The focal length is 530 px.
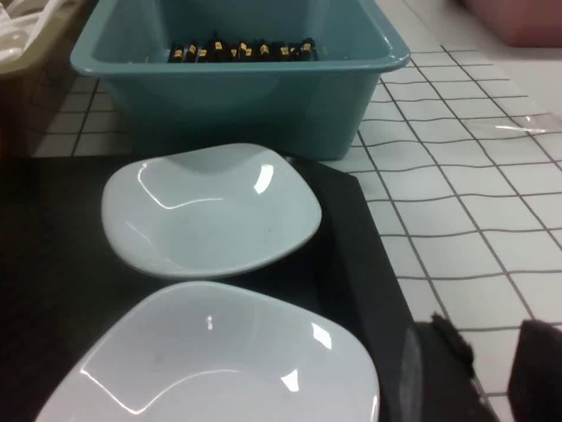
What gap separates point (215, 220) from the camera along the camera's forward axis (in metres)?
0.36

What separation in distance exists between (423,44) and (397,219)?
36.4 centimetres

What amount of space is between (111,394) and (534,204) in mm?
320

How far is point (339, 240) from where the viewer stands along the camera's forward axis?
12.26 inches

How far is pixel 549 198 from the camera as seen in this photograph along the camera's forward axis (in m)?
0.40

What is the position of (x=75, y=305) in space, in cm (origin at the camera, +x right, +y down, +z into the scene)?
(-11.8, 5.5, 30.7)

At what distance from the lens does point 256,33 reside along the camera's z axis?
0.60 meters

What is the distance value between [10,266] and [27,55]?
14.9cm

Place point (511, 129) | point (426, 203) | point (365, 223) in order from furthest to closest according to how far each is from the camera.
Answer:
1. point (511, 129)
2. point (426, 203)
3. point (365, 223)

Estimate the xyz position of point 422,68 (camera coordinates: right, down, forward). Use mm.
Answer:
(160, -160, 601)

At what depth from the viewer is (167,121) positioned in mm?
396

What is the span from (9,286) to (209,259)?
0.12 meters

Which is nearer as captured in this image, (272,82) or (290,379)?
(290,379)

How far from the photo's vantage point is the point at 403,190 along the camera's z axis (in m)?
0.41

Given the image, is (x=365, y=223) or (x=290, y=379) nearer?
(x=290, y=379)

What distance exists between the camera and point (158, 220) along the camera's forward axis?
13.93 inches

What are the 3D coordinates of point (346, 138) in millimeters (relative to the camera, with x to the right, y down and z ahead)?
(52, -58, 423)

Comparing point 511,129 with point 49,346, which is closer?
point 49,346

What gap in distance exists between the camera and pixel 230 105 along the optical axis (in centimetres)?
38.6

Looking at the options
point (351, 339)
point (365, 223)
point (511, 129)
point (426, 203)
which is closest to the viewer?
point (351, 339)

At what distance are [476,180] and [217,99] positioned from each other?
0.692 feet

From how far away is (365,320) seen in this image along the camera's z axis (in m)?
0.27

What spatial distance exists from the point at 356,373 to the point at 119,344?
11.3cm
